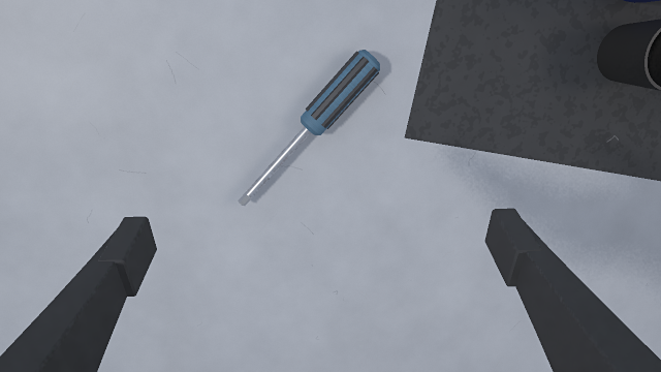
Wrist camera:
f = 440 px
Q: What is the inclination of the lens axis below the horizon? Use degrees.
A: 72
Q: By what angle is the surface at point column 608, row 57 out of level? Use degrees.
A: 87
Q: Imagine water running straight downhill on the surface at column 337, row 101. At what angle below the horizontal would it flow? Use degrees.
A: 7
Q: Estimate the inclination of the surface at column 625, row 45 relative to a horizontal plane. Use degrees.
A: 87
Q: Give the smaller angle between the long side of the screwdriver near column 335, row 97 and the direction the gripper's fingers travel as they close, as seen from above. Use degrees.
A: 47
